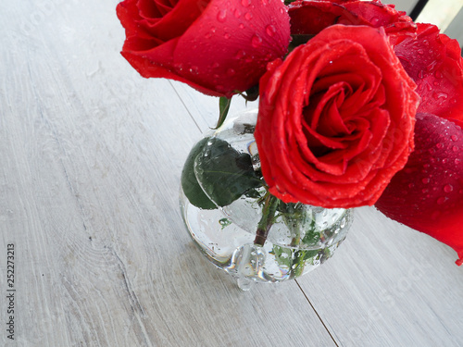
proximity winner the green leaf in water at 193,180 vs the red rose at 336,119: The red rose.
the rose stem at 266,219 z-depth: 34.9 cm.
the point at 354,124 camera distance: 26.6 cm.
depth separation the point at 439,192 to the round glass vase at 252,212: 7.0 cm.
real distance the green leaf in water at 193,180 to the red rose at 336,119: 12.4 cm.
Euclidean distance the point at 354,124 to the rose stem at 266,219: 10.1 cm.
